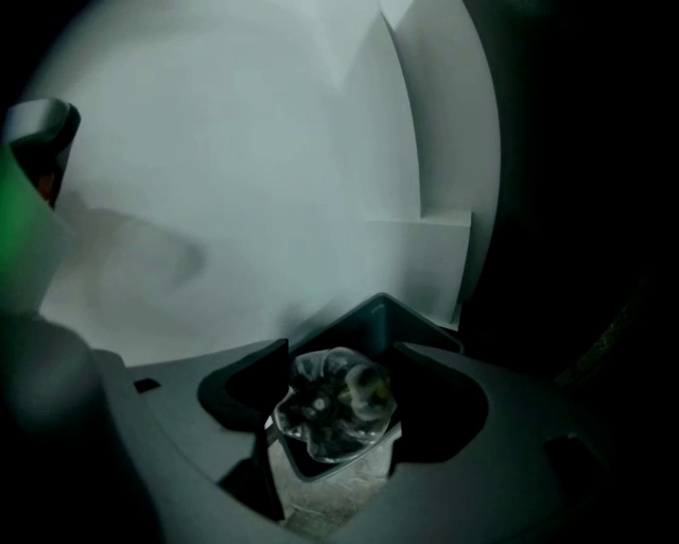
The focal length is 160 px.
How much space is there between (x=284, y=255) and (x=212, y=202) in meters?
0.137

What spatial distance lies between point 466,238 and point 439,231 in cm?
5.5

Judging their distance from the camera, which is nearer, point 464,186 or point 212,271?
point 212,271

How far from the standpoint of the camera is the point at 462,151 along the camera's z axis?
0.242 metres

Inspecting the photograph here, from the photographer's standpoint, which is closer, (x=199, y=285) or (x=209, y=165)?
(x=209, y=165)

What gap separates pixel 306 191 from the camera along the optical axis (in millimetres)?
267

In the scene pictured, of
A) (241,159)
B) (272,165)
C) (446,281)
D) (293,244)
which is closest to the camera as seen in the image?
(241,159)

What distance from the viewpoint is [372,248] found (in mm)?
415

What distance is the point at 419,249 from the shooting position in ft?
1.107

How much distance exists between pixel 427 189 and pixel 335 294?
340mm

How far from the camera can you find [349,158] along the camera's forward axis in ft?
1.059

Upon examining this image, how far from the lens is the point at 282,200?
0.781 feet

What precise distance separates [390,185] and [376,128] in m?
0.126

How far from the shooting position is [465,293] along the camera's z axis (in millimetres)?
399

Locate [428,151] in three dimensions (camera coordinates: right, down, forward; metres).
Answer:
(0.199, -0.263, 0.283)

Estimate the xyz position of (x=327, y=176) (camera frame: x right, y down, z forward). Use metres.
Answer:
(-0.023, -0.183, 0.292)

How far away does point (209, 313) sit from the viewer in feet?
0.627

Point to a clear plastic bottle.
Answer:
(334, 409)

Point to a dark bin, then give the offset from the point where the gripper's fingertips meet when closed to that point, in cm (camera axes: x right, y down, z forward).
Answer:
(384, 311), offset (10.0, 3.4, 20.8)
